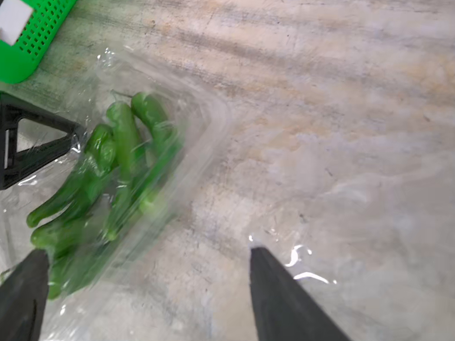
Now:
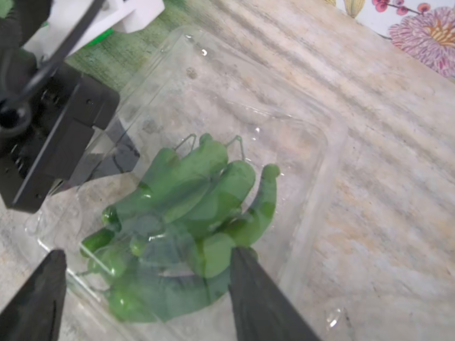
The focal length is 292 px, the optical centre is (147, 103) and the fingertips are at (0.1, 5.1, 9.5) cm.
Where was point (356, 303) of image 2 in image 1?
[309, 196]
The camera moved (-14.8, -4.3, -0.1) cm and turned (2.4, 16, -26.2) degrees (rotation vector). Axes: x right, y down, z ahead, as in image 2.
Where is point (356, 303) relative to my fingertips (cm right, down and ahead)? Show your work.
Match in image 1: (309, 196)
Lens distortion: small
Without the rotation = (309, 196) rotated by (-2.4, -16, 26.2) degrees = (165, 242)
Parallax in x = 165 - 356 = -191 px
Pixels from centre = 165 - 147 = 18 px
Depth = (focal length * move right - pixels from centre * move ahead) / parallax = (292 * (-14.8) - 18 * (-0.1)) / (-191) = (-4321.6 - (-1.8)) / (-191) = -4319.8 / (-191) = 22.6 cm
Right of the camera: about 16.2 cm
Down from the camera: about 14.4 cm
Offset = (right, down, depth) - fingertips = (16.2, 14.4, 22.6) - (0.1, 5.1, 9.5) = (16.1, 9.3, 13.1) cm
Would closing now pinch that exact spot? no
